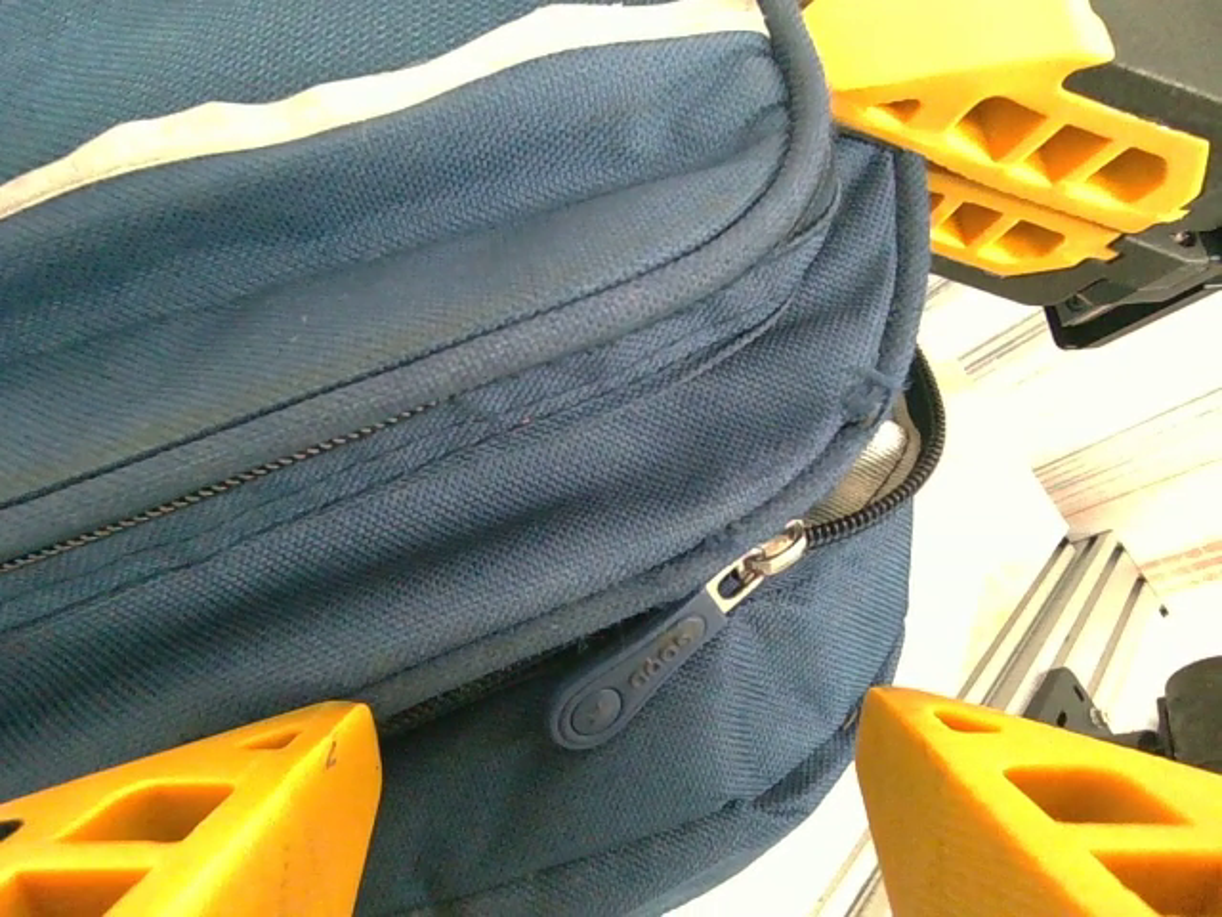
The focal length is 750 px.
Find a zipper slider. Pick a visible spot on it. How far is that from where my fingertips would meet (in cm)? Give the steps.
Where the fingertips would meet: pixel (620, 735), depth ≈ 9.3 cm
Zipper slider: pixel (608, 692), depth ≈ 10.4 cm
Forward = object depth − fingertip depth = 10.4 − 9.3 = 1.1 cm
Right of the fingertips ≈ -0.1 cm
Down from the fingertips ≈ -0.2 cm
Straight-line distance = √(forward² + right² + down²) = √(1.1² + (-0.1)² + (-0.2)²) = 1.1 cm
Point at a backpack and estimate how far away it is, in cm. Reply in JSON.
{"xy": [464, 383], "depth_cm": 8.2}
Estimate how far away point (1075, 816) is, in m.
0.072
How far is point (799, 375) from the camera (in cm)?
10.0
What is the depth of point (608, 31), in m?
0.090
